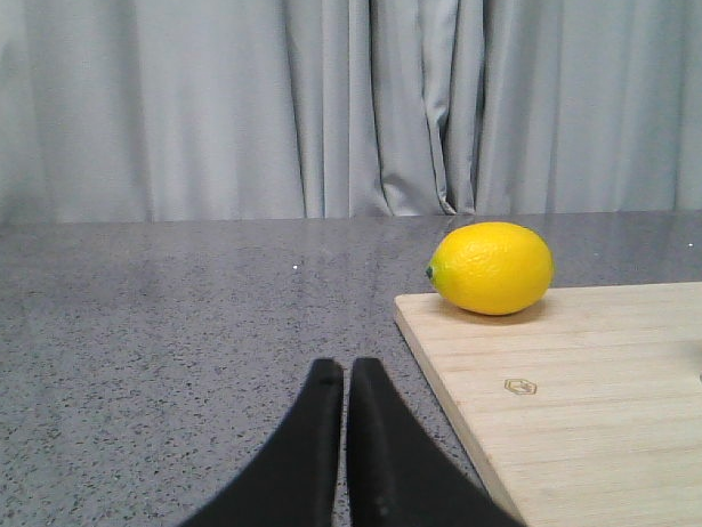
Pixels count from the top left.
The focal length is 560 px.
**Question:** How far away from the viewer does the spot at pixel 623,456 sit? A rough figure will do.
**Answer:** 26 cm

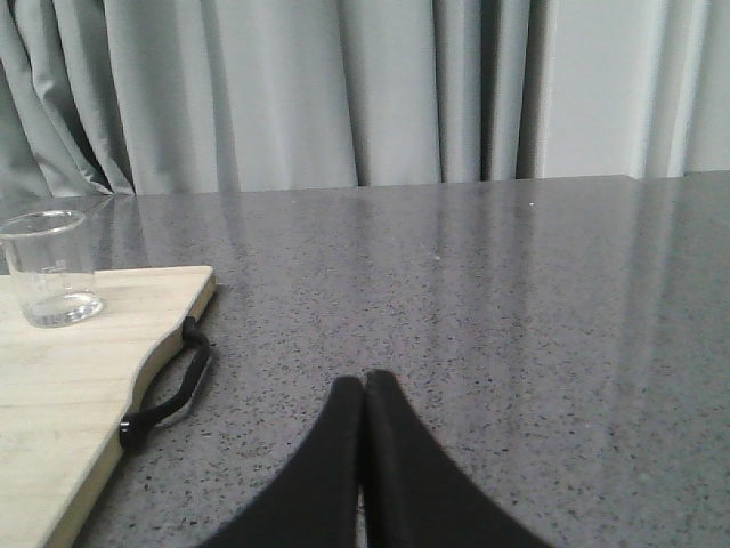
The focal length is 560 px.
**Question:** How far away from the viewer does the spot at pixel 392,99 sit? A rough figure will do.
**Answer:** 71 cm

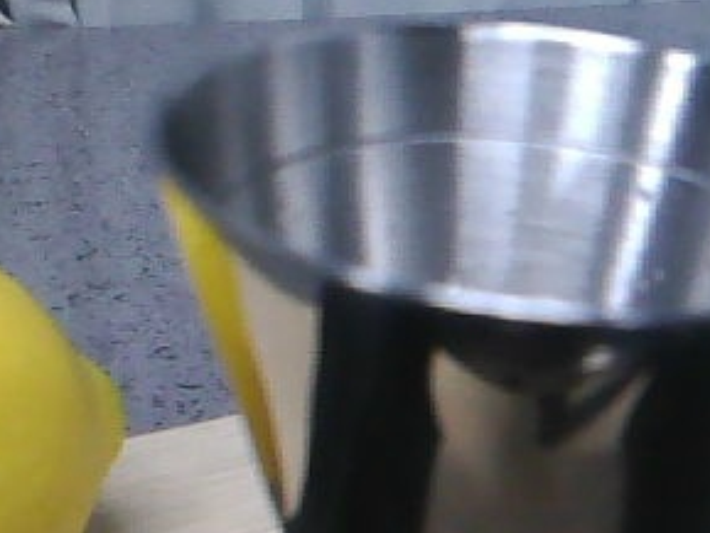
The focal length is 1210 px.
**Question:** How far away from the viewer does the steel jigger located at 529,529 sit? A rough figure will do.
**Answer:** 6 cm

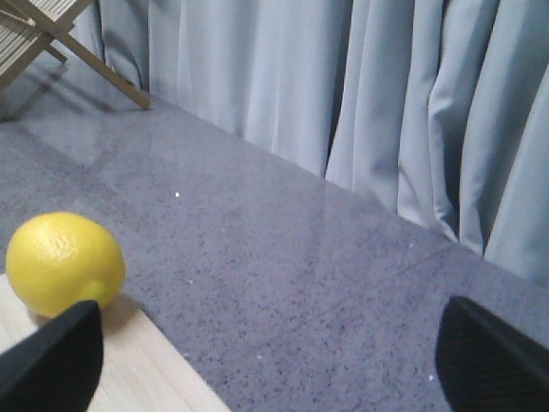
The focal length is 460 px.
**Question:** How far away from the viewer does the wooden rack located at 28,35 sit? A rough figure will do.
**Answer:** 74 cm

